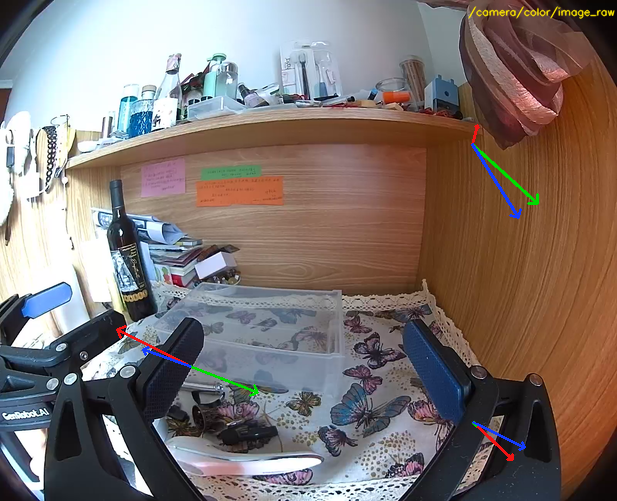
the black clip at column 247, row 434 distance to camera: 7.6 in
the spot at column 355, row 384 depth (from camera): 10.9 in
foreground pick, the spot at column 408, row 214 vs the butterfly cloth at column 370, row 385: The butterfly cloth at column 370, row 385
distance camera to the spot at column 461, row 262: 12.7 in
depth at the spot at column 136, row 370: 2.4 in
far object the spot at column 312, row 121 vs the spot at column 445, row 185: The spot at column 445, row 185
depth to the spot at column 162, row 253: 16.8 in
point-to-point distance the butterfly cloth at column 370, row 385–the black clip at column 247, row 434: 6.6 in
